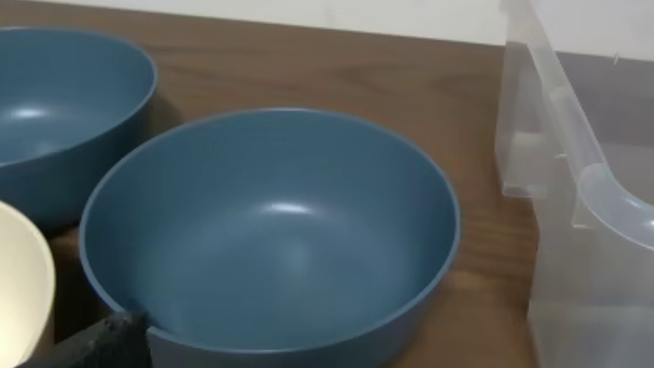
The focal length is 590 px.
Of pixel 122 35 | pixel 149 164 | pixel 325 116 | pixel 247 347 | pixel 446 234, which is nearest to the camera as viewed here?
pixel 446 234

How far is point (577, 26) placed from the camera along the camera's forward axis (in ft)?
1.255

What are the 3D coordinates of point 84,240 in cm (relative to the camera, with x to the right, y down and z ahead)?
(-9.9, 2.2, 26.4)

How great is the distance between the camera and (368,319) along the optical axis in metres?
0.307

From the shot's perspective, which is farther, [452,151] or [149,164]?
[452,151]

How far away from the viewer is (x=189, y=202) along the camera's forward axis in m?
0.343

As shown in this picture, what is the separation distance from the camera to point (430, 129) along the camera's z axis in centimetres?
45.7

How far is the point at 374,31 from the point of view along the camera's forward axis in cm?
59.8

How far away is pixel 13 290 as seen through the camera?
0.892 ft

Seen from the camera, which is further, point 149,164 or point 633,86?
point 633,86

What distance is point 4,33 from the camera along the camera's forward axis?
416 millimetres

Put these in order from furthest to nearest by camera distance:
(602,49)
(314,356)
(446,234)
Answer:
(602,49), (446,234), (314,356)

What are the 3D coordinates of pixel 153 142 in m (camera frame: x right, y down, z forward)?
(-0.088, -0.022, 0.320)

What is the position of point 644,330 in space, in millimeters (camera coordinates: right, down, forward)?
(115, 54, 204)

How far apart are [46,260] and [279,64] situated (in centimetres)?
33.0

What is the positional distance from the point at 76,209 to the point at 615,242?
11.05 inches

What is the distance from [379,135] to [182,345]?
0.162 meters

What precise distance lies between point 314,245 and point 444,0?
0.331 m

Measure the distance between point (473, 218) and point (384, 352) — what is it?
15.3cm

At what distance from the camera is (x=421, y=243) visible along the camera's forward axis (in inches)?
12.04

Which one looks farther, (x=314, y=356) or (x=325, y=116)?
(x=325, y=116)

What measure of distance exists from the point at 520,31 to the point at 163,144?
0.200 metres

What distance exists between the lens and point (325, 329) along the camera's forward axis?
305 mm
